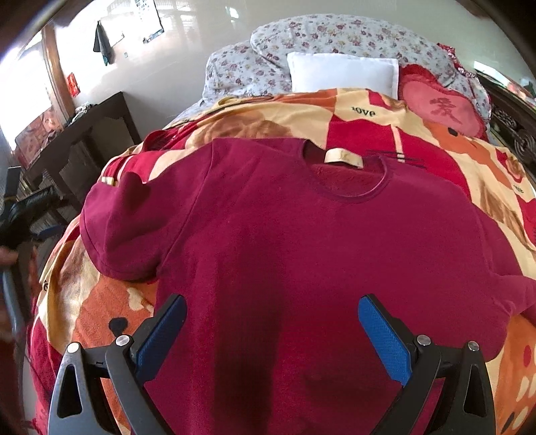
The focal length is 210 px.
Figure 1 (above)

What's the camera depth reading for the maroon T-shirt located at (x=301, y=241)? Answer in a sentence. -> The z-distance from the camera to the maroon T-shirt located at (x=301, y=241) is 17.2 centimetres.
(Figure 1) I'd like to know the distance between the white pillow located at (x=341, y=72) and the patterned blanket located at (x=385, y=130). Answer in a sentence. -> Measured in 3D, the distance from the white pillow located at (x=341, y=72) to the patterned blanket located at (x=385, y=130) is 39.9 centimetres.
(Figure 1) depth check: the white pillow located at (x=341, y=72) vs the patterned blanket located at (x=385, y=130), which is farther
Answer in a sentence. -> Measured from the camera, the farther of the white pillow located at (x=341, y=72) and the patterned blanket located at (x=385, y=130) is the white pillow.
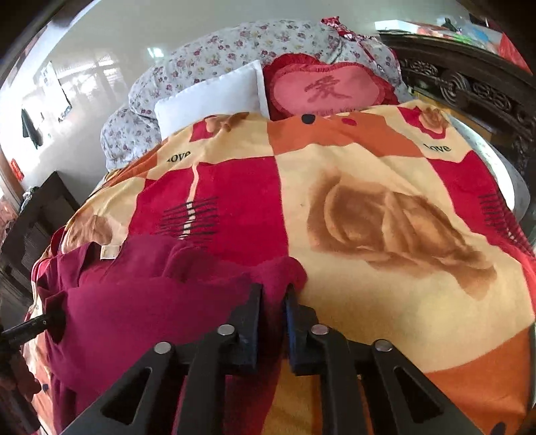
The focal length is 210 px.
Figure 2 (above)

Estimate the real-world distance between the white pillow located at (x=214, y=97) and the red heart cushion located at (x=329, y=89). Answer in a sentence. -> In the real scene, the white pillow located at (x=214, y=97) and the red heart cushion located at (x=329, y=89) are separated by 34.8 centimetres, point to point.
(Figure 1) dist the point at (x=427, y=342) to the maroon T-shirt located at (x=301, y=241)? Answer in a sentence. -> distance from the point at (x=427, y=342) to the maroon T-shirt located at (x=301, y=241) is roughly 12.6 centimetres
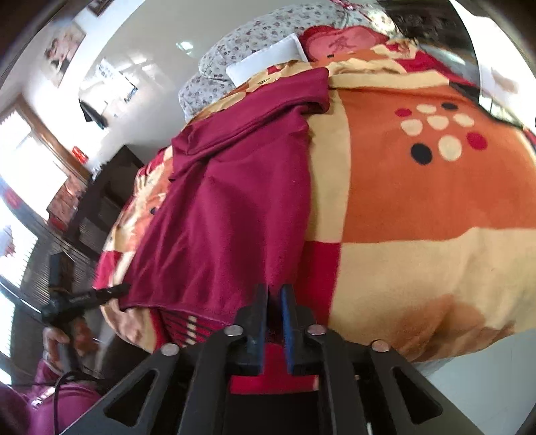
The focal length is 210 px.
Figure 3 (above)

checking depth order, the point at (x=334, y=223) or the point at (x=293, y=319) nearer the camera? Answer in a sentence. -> For the point at (x=334, y=223) versus the point at (x=293, y=319), closer to the camera is the point at (x=293, y=319).
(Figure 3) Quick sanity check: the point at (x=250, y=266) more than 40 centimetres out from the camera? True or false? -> false
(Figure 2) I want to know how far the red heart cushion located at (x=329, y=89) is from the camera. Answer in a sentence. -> Looking through the camera, the red heart cushion located at (x=329, y=89) is about 47.3 centimetres away.
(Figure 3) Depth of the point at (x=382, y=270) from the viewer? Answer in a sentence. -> The point at (x=382, y=270) appears at a camera distance of 14.0 centimetres.
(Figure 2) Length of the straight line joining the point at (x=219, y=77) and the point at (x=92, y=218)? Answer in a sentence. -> Going straight from the point at (x=219, y=77) to the point at (x=92, y=218) covers 57.2 centimetres.
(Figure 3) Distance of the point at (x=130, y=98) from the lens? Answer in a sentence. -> The point at (x=130, y=98) sits 116.5 centimetres from the camera.
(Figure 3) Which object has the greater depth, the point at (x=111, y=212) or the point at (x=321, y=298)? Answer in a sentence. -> Comparing the point at (x=321, y=298) and the point at (x=111, y=212), the more distant object is the point at (x=111, y=212).
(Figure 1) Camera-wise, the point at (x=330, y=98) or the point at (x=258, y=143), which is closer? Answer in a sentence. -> The point at (x=330, y=98) and the point at (x=258, y=143) differ in depth, and the closer of them is the point at (x=258, y=143).
